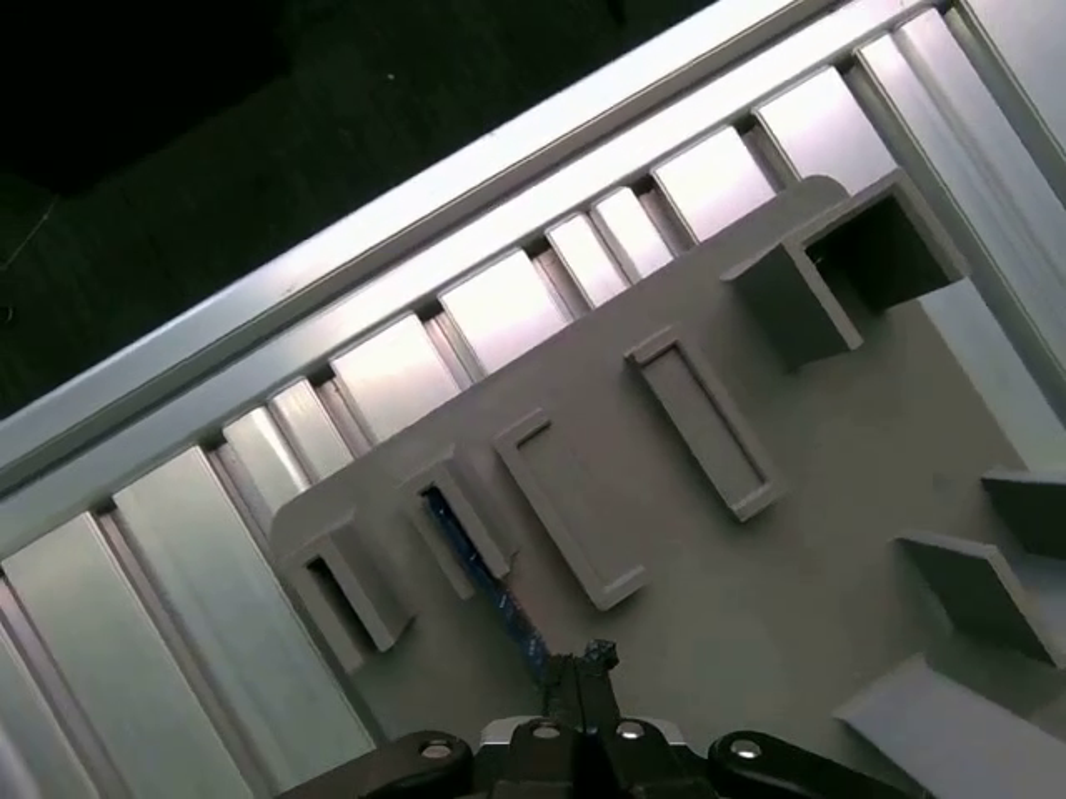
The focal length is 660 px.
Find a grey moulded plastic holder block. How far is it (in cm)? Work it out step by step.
Location: (342, 581)
Edges: (317, 536), (389, 648)
Apparent span = √((389 - 317)² + (648 - 536)²) = 133 px
Real span ≈ 3.5 cm
Distance = focal length · real span / apparent span = 660 · 3.5 / 133 = 17.4 cm
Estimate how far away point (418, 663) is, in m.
0.198
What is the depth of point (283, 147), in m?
1.023
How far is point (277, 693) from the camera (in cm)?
20.3
